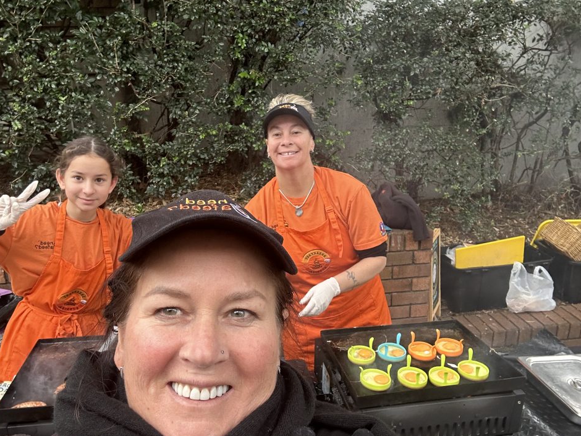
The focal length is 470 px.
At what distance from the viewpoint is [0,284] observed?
3342mm

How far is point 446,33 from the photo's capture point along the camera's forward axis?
4.48 metres

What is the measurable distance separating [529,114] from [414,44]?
1.63 metres

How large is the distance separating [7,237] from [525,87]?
476 cm

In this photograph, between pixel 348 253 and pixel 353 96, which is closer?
pixel 348 253

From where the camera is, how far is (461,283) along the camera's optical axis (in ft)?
12.7

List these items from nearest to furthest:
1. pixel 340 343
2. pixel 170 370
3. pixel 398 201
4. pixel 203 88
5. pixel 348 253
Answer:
1. pixel 170 370
2. pixel 340 343
3. pixel 348 253
4. pixel 398 201
5. pixel 203 88

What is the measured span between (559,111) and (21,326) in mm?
5226

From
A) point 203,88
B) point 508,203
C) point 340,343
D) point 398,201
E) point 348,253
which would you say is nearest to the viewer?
point 340,343

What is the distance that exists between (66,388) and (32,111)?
356cm

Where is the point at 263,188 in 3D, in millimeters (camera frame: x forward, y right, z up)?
(2851, -164, 177)

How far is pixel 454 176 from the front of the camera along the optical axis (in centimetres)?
453

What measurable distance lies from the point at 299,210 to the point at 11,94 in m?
2.90

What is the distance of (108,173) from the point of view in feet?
8.64

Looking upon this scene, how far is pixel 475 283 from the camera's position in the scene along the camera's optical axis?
3884 mm

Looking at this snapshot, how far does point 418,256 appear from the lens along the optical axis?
12.0 feet

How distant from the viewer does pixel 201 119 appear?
4525 millimetres

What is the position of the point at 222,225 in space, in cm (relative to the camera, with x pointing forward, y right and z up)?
(99, -14, -2)

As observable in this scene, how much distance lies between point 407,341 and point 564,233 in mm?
3007

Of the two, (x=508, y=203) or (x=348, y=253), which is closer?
(x=348, y=253)

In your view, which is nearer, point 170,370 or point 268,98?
point 170,370

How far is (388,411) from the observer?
1.36m

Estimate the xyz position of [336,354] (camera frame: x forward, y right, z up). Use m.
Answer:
(1.61, 0.16, -0.47)
